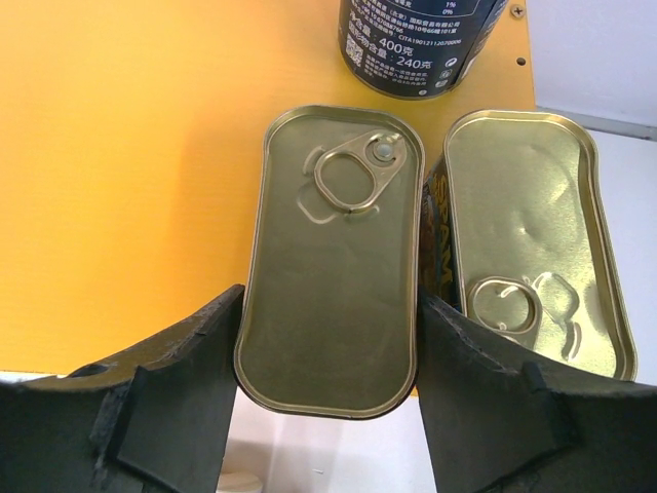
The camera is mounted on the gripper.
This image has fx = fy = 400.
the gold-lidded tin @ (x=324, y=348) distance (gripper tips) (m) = 0.033
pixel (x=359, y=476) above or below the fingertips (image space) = below
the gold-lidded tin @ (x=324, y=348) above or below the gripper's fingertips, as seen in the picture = below
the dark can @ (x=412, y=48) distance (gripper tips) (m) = 0.108
